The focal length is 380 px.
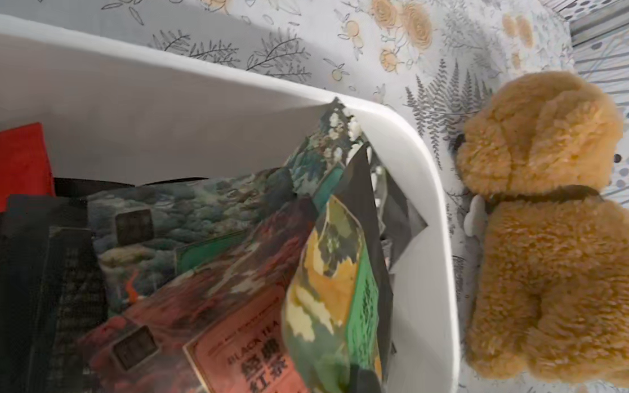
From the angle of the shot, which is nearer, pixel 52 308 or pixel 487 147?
pixel 52 308

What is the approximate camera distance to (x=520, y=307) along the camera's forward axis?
286mm

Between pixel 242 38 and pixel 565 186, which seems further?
pixel 565 186

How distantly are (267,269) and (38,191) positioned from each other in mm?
83

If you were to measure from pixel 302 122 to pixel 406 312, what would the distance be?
124 millimetres

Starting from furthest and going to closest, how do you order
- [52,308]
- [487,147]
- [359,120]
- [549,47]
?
[549,47] → [487,147] → [359,120] → [52,308]

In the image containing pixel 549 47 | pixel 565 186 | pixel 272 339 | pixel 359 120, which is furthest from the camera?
pixel 549 47

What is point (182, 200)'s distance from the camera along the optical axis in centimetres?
11.9

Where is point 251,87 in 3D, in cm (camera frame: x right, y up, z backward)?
(-2.4, 4.0, -15.0)

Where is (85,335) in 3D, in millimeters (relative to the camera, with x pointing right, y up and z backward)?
(-63, -36, -113)

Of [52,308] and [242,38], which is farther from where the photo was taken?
[242,38]

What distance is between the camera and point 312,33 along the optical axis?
257 mm

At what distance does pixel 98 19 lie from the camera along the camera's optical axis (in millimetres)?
183

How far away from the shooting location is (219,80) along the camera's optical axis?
0.142 metres

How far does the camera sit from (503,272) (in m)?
0.298

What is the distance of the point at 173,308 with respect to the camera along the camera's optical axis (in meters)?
0.115

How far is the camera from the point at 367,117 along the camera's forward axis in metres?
0.184

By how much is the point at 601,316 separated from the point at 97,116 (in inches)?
12.03

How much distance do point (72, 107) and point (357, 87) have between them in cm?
18.5

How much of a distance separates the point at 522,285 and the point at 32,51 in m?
0.318

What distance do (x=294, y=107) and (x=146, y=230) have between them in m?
0.082

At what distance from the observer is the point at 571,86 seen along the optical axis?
0.284m

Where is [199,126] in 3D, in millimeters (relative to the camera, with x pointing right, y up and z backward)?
(-50, 29, -170)
